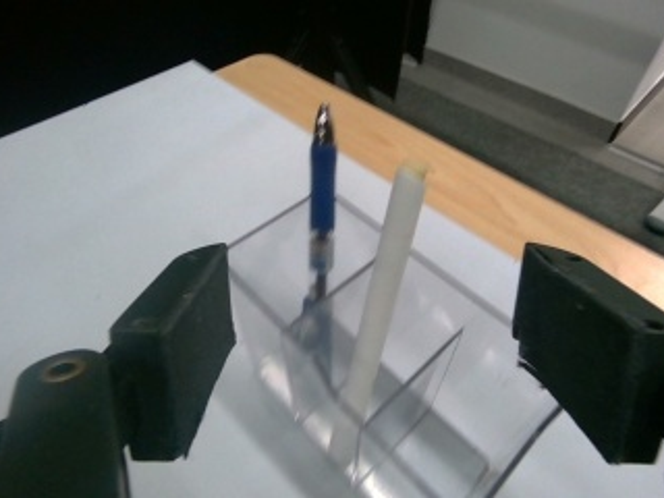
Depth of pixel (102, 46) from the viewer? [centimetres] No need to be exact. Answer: About 91 cm from the camera.
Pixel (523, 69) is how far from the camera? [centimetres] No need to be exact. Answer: 157 cm or so.
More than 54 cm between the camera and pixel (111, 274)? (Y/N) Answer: N
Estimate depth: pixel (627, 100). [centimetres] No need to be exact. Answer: 139 cm or so.
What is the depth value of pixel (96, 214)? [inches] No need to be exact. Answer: Somewhere near 13 in.
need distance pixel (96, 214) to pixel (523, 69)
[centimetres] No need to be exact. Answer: Best guess: 162 cm.
